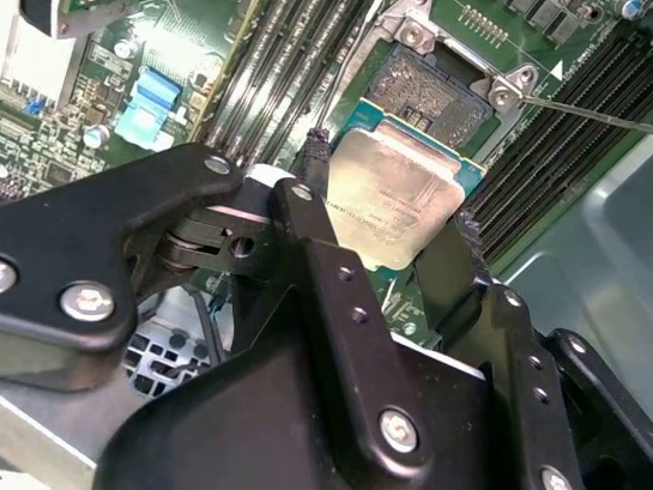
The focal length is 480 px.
Question: Please verify whether the lens is less than 14 centimeters from point [247, 274].
Answer: Yes

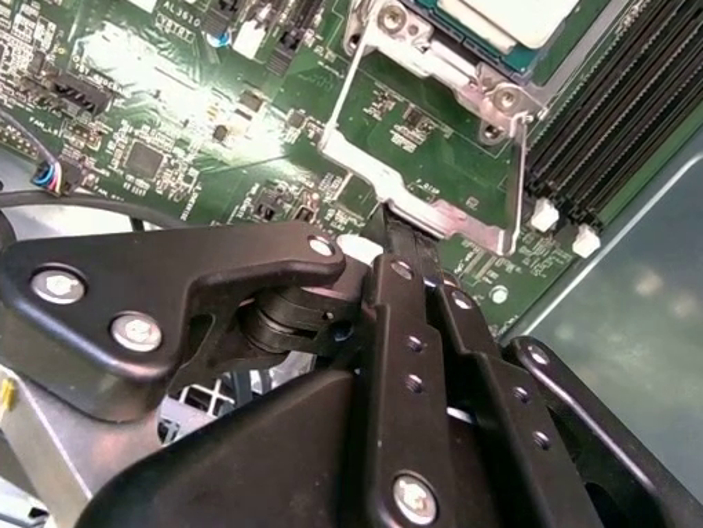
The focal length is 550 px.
Question: Please verify whether the lens is less than 50 centimeters from point [17, 138].
Answer: Yes

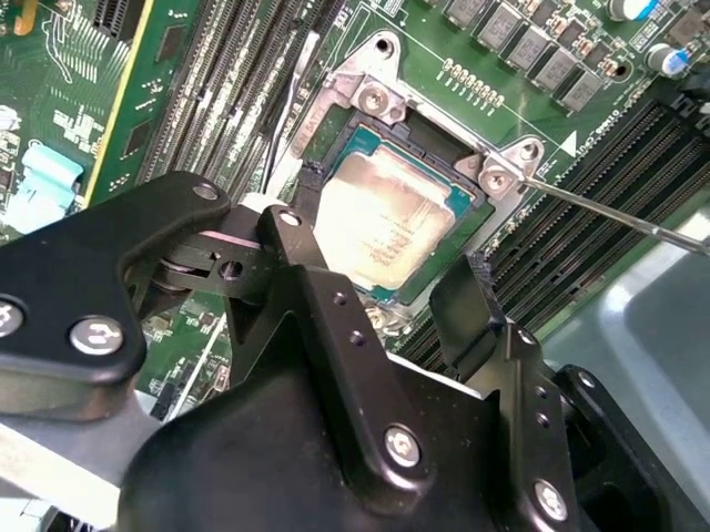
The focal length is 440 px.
Question: Please verify whether the lens is less than 30 centimeters from point [660, 93].
Answer: Yes

